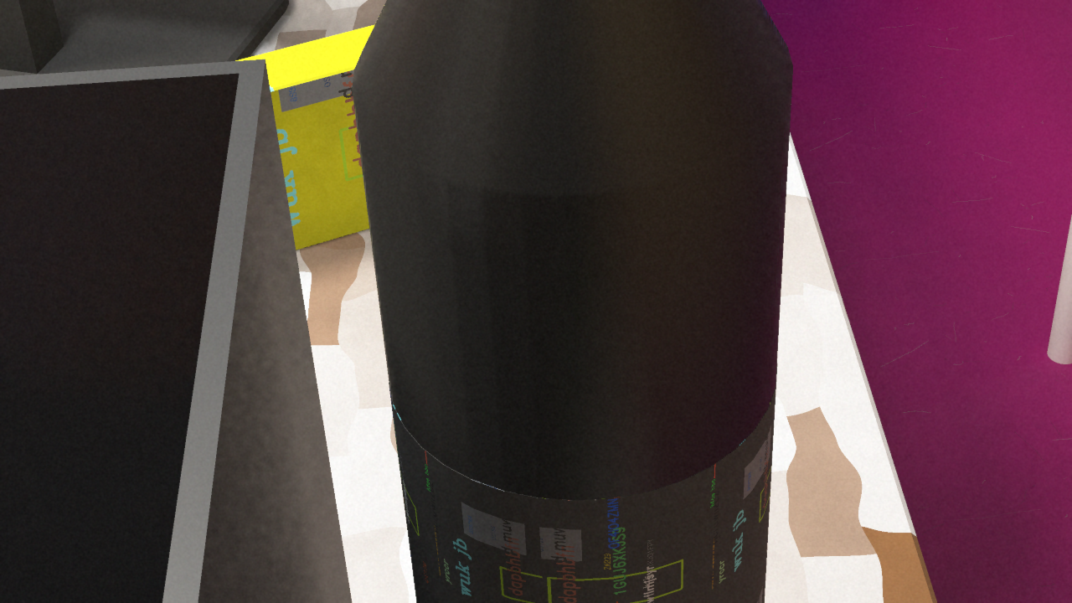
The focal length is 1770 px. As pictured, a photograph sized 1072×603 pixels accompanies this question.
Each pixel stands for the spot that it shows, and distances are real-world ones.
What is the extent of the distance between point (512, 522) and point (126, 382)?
114 mm

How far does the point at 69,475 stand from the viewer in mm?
449

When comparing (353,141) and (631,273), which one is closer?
(631,273)

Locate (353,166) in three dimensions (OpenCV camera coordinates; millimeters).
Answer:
(-71, -53, 689)

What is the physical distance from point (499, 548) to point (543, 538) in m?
0.012

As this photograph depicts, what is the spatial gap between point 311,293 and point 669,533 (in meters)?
0.326

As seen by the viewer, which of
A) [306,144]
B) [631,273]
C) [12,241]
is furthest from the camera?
[306,144]

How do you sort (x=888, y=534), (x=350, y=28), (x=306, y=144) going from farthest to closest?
1. (x=350, y=28)
2. (x=306, y=144)
3. (x=888, y=534)

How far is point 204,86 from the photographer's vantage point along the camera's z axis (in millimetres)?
381

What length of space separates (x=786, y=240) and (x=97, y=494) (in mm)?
327

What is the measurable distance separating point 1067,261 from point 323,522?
4.043 feet

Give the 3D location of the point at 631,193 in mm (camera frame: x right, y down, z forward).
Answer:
(17, -20, 320)

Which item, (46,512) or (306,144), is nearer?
(46,512)

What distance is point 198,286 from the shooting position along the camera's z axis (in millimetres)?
414

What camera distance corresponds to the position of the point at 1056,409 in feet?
5.134

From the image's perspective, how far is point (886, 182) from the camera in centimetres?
184.9

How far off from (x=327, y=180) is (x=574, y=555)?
0.339 metres

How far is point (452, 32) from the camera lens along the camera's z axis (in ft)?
1.054

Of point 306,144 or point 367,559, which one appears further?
point 306,144

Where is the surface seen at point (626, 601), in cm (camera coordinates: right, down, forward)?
(2.0, 6.6, 38.8)

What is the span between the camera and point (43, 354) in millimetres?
424

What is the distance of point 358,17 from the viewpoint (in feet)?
2.778

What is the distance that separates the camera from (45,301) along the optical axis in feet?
1.360
